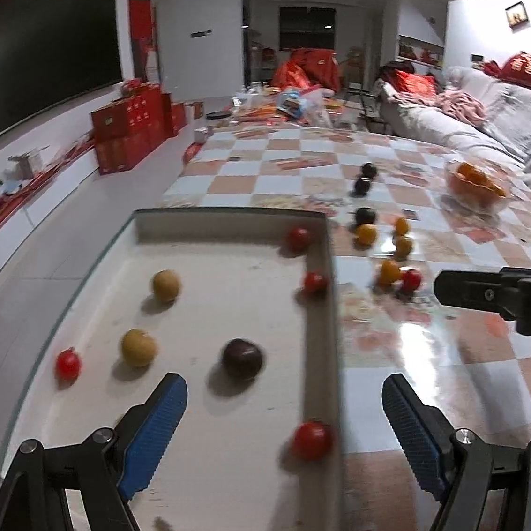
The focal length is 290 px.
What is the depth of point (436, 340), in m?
0.21
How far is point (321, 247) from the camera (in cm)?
26.7
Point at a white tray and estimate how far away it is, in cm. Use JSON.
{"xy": [321, 334], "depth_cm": 20.9}
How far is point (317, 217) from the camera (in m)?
0.27
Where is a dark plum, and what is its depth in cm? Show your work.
Pixel: (241, 358)
Opposite edges: (226, 343), (257, 374)
Apparent size = sqrt((257 - 226)^2 + (374 - 343)^2) = 44 px
Actual size: about 2.7 cm
Depth = focal length * actual size / apparent size = 290 * 2.7 / 44 = 17.8 cm
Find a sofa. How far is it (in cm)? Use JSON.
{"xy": [492, 119], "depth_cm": 133.0}
